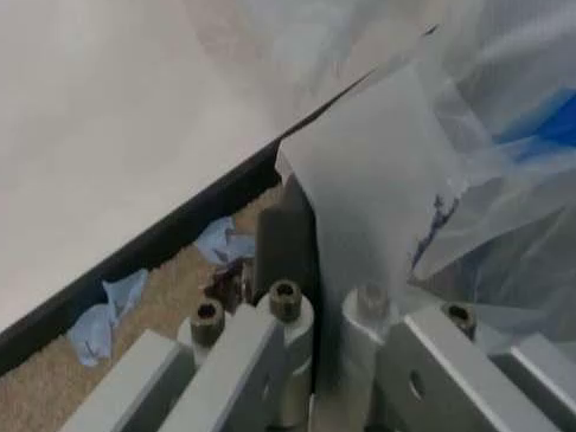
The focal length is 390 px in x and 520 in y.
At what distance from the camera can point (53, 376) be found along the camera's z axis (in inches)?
17.29

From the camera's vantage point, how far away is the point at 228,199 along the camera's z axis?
1.473ft

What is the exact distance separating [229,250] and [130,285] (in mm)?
121

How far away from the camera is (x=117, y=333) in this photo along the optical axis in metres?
0.444

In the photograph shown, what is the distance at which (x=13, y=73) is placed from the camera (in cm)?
27.1

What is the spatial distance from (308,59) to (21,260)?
33.3cm

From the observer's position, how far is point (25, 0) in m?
0.247

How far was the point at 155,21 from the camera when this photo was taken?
297 mm

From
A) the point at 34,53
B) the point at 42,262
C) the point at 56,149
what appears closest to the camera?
the point at 34,53

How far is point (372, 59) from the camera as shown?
0.435 metres

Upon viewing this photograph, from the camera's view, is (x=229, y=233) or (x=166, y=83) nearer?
(x=166, y=83)

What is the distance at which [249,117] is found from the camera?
0.403 meters

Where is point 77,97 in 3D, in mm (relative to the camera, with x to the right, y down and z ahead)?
(-172, -73, 303)

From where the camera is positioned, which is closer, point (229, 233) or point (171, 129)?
point (171, 129)

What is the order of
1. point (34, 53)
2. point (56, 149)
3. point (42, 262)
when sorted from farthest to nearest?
1. point (42, 262)
2. point (56, 149)
3. point (34, 53)

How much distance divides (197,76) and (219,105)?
0.037 metres

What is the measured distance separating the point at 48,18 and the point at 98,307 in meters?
0.269

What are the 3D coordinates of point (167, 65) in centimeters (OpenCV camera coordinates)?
(-10.4, -9.7, 32.4)

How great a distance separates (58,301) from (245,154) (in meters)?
0.245

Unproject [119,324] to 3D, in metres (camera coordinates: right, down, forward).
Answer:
(-0.199, 0.096, 0.446)

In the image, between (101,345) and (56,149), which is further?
(101,345)

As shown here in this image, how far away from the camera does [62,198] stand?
35.5cm

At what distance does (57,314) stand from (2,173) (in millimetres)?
162
